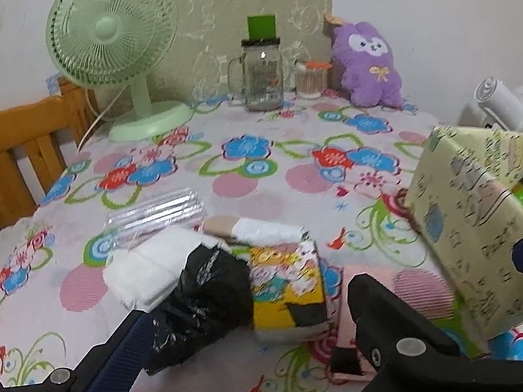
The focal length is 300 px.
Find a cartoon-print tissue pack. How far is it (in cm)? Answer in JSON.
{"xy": [290, 306], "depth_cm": 18.6}
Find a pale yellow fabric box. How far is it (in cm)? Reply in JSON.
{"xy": [460, 200], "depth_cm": 19.2}
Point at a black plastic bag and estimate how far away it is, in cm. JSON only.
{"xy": [212, 301], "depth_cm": 18.3}
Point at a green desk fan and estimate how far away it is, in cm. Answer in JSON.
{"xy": [111, 22], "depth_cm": 30.3}
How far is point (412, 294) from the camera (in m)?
0.215
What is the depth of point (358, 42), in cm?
52.3
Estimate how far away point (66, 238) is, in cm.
28.0
